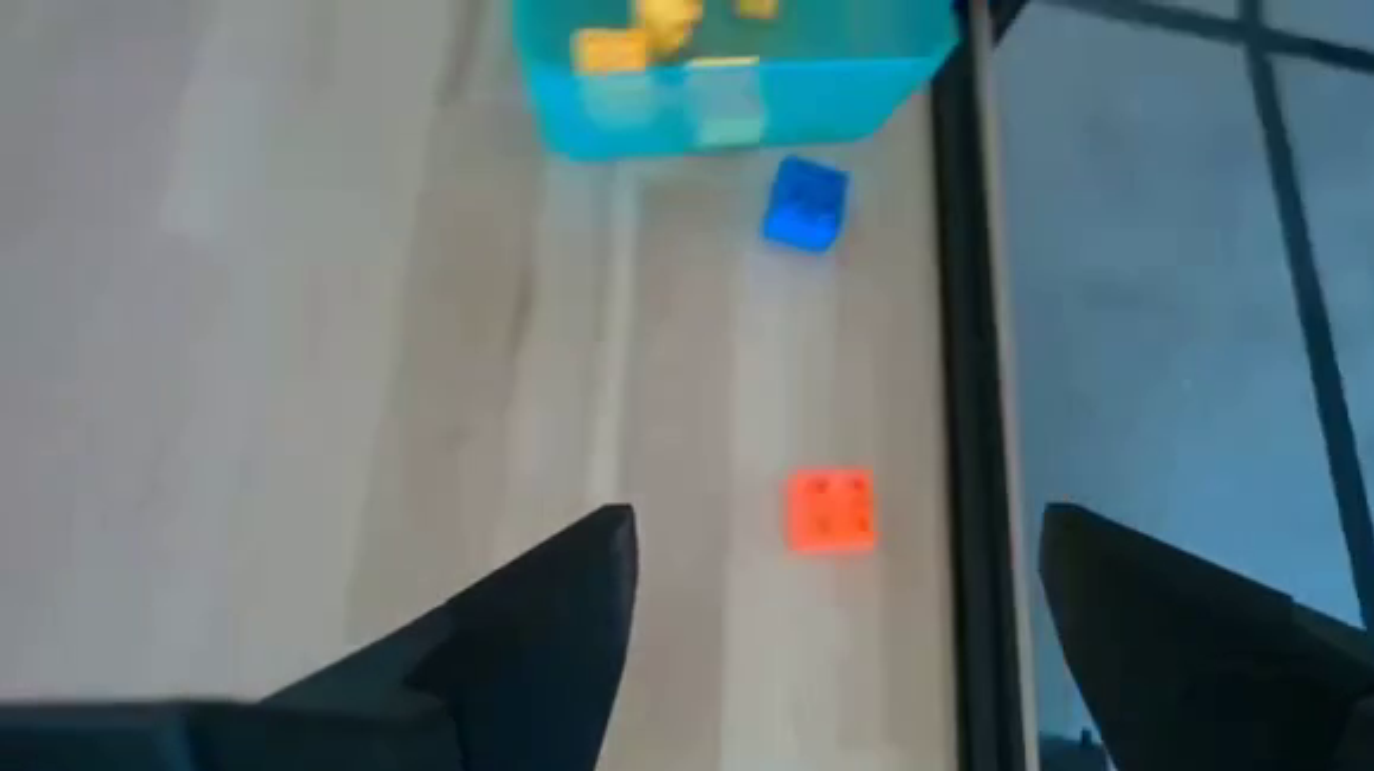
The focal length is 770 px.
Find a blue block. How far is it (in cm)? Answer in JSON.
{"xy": [808, 202], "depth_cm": 35.0}
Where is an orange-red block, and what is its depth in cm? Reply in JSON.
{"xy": [829, 513], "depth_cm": 31.6}
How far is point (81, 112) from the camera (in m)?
0.305
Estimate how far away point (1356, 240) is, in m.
1.531
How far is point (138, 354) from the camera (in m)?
0.287
